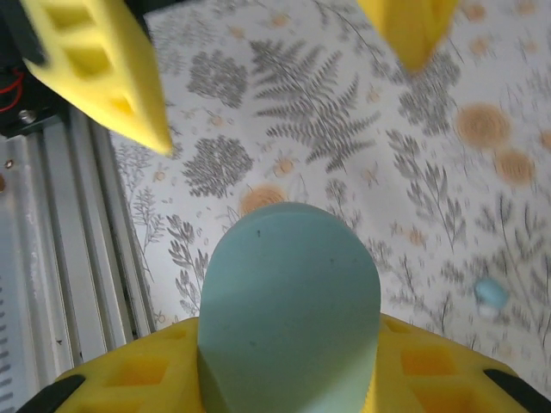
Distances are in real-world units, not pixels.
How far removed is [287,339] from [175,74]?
1.057 feet

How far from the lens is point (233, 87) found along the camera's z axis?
31.8 centimetres

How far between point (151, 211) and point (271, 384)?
0.826 ft

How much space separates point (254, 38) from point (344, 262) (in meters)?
0.317

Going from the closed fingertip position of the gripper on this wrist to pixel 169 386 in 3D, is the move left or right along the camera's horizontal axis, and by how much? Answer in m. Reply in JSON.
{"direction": "left", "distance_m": 0.020}

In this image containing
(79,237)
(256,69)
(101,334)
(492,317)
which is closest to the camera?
(492,317)

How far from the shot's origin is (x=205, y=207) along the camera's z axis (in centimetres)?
29.0

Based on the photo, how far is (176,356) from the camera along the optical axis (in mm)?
69

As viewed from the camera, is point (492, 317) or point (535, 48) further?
point (535, 48)

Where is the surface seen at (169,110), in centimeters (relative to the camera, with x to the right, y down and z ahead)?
(-10.4, -9.2, 32.1)

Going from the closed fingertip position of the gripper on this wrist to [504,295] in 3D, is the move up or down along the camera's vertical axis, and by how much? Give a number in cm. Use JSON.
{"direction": "down", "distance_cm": 2.7}

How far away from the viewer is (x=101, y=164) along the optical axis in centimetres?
31.5

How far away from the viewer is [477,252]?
0.829ft

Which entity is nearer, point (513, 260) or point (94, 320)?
point (513, 260)

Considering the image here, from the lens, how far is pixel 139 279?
0.921 feet

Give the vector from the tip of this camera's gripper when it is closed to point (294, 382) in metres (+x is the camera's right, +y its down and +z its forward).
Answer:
(0.002, 0.002, -0.021)

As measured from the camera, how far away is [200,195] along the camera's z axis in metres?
0.294

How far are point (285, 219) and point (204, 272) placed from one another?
0.222m

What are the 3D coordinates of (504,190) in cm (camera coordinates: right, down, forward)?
(17.8, -1.2, 26.2)

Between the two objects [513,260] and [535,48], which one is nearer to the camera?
[513,260]

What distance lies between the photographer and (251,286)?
0.231ft

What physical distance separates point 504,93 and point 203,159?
0.871ft

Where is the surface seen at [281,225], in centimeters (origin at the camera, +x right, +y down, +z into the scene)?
(0.1, 0.4, 6.9)

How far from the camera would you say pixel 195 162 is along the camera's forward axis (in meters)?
0.303

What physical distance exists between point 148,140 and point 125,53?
0.025 meters

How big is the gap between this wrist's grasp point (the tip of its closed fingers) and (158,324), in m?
0.210

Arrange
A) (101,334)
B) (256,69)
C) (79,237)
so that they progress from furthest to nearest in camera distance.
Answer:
(256,69) > (79,237) > (101,334)
